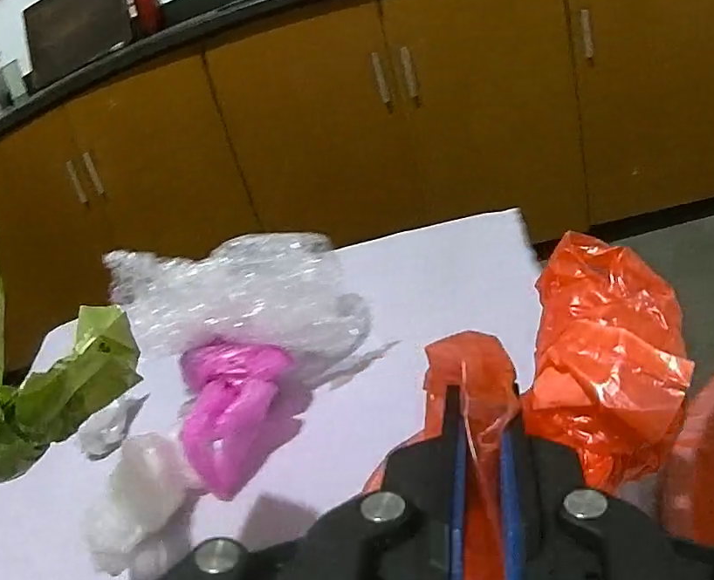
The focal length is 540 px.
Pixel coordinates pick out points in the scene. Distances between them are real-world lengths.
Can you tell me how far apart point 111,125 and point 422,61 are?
28.17 inches

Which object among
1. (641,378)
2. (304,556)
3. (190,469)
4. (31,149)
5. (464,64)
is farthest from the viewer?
(31,149)

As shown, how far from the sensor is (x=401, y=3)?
955 mm

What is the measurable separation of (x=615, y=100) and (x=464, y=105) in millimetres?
344

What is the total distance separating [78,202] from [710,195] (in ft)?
5.292

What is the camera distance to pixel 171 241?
1.267m

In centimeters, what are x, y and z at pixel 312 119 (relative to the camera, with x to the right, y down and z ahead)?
(-10.3, -35.6, 109.7)

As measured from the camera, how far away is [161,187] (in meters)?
1.188

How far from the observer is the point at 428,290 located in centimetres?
43.6

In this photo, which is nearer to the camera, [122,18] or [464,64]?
[464,64]

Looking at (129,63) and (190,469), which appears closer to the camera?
(190,469)

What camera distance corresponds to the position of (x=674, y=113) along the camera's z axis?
3.386ft

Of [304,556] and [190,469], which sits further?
[190,469]

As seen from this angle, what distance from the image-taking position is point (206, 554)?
7.2 centimetres

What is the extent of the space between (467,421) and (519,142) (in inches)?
43.54

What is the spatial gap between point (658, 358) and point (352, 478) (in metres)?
0.216

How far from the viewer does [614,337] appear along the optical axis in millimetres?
145

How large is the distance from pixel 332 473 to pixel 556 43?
39.32 inches

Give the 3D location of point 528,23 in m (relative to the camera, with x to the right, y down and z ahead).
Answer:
(0.328, -0.549, 0.957)

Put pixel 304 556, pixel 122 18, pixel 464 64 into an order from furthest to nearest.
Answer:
pixel 122 18, pixel 464 64, pixel 304 556

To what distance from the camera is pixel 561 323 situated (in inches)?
6.13

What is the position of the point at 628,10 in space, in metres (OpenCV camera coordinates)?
(0.547, -0.602, 0.914)

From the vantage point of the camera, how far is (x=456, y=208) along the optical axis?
119.9 centimetres
